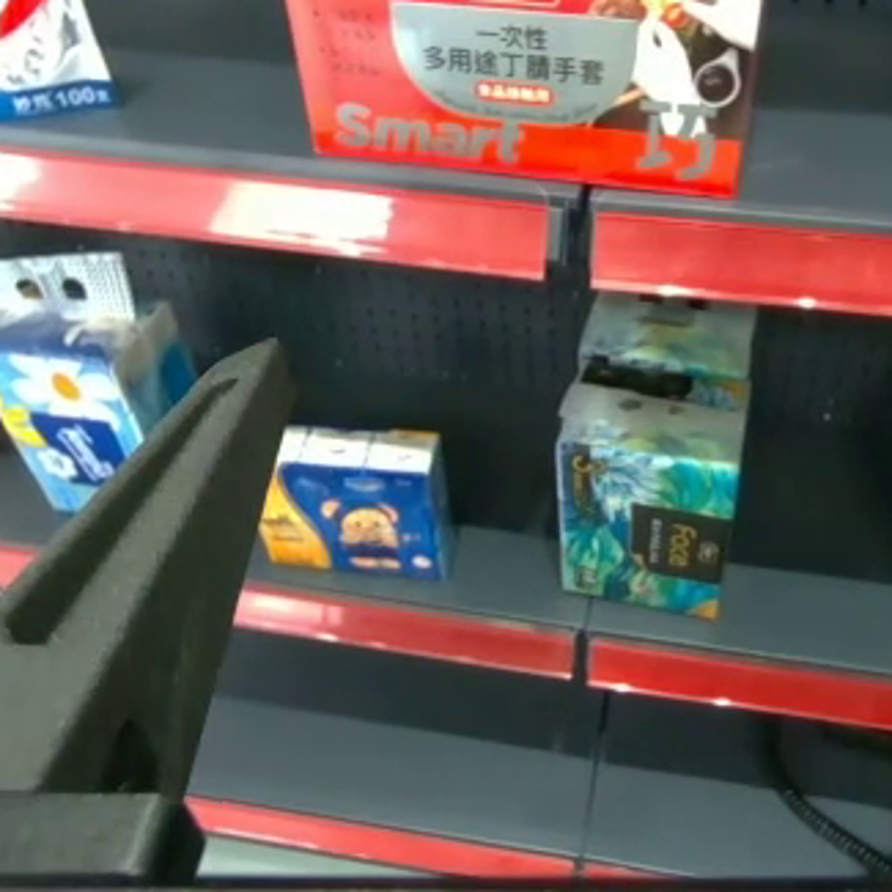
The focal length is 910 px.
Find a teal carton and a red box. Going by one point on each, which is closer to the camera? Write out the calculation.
Teal carton: pixel (651, 454), depth ≈ 62.9 cm
Red box: pixel (520, 42), depth ≈ 44.2 cm
Depths: 44.2 < 62.9
Closer: red box
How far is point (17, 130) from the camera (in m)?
0.511
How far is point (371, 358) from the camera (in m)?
0.951
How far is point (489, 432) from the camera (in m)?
0.899
